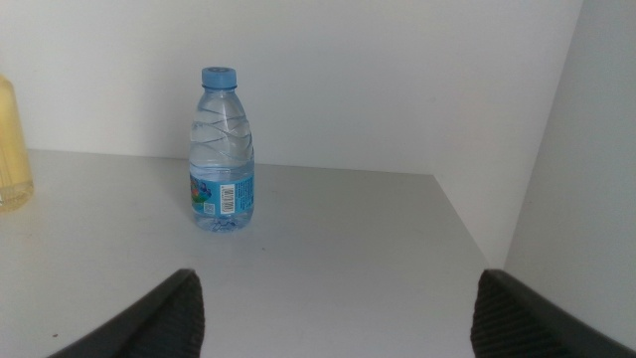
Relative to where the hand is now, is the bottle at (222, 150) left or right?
left
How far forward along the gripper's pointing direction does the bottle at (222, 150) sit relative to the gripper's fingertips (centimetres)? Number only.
33.9
